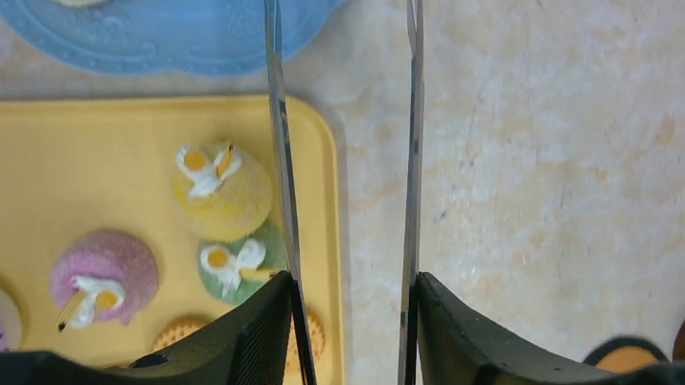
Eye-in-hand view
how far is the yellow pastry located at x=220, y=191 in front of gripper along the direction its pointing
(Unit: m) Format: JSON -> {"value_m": 0.071}
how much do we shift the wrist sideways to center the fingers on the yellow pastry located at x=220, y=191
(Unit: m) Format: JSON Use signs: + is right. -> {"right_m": -0.068}
